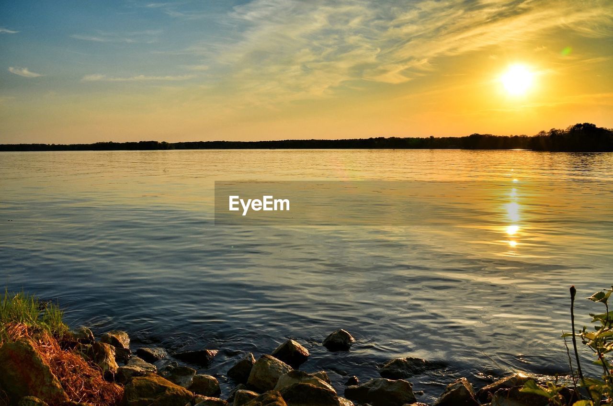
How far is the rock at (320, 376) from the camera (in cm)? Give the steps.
Edge pixels: (311, 373), (330, 384)
Actual size: about 36.7 cm
Apparent size = sqrt((330 - 311)^2 + (384 - 373)^2) = 22 px
Focal length: about 510 px
Depth = focal length * actual size / apparent size = 510 * 36.7 / 22 = 850.8 cm
